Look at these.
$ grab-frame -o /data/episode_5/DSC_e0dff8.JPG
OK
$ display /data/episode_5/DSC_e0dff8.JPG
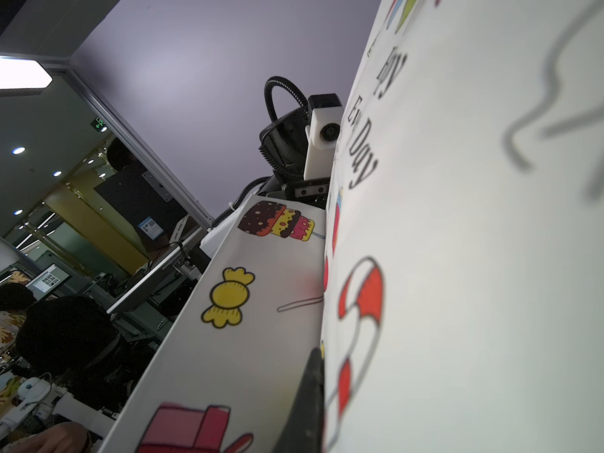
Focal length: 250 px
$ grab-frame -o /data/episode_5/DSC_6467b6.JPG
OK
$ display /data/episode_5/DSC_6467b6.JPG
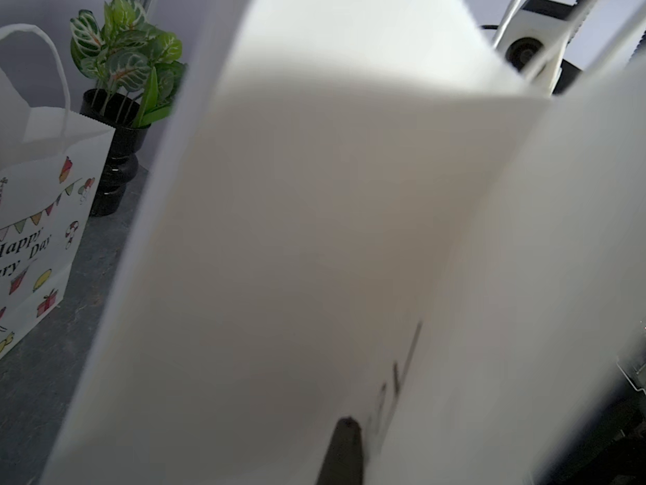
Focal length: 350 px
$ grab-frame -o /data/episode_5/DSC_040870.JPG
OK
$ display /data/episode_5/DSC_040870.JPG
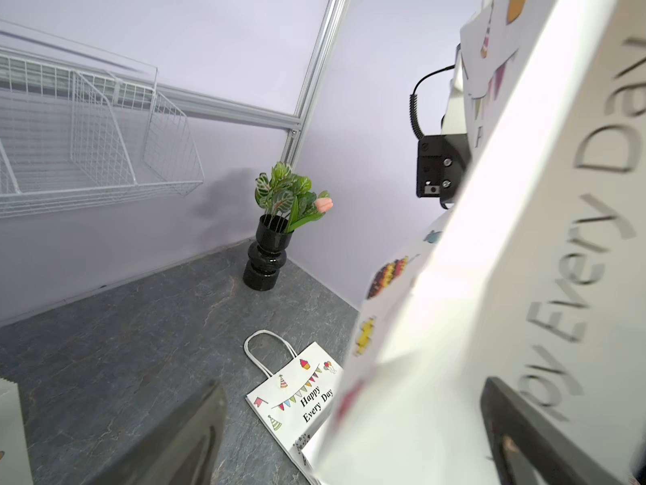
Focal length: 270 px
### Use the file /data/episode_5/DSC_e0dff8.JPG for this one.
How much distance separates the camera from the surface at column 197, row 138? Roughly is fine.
75 centimetres

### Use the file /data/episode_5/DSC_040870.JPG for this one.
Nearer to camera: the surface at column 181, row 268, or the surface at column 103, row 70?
The surface at column 103, row 70

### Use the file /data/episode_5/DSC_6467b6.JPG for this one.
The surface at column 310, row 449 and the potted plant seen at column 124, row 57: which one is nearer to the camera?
The surface at column 310, row 449

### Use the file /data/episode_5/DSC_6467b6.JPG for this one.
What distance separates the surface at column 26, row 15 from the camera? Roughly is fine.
56 centimetres

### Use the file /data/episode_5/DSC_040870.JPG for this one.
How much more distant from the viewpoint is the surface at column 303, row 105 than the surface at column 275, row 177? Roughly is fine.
14 centimetres

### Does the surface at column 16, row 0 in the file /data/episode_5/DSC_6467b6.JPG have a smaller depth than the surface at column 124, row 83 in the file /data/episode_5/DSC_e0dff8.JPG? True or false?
True

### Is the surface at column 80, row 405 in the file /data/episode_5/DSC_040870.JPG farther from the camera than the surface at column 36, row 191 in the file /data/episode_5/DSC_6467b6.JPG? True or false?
True

